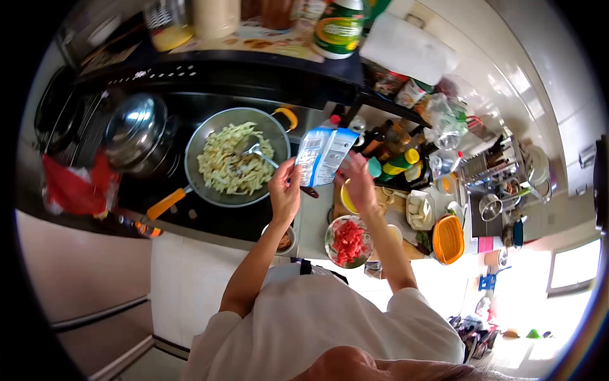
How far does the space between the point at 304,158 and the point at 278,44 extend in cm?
23.4

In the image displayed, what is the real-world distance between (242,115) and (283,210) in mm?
497

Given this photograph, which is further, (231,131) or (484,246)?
(484,246)

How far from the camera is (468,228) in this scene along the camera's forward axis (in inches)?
36.82

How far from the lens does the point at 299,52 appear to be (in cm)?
28.4

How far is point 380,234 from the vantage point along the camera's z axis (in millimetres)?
440

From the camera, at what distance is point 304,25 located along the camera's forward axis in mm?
325

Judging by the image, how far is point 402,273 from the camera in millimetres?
398

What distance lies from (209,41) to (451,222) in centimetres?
119.4

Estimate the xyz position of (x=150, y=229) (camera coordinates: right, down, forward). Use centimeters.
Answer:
(-119.9, 33.0, 104.1)

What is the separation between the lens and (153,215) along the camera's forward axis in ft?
1.349

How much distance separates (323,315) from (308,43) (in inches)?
19.20

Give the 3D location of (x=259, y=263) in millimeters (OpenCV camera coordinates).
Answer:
(-109, 161, 368)

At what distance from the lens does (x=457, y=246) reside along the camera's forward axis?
814 mm

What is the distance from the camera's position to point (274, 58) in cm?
26.9

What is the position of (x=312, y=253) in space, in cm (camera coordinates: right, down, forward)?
(-0.1, 26.2, 70.7)

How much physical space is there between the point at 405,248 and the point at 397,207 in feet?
0.642

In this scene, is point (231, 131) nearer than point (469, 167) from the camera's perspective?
Yes

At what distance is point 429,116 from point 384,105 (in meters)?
0.160

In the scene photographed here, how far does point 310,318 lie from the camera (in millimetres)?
261
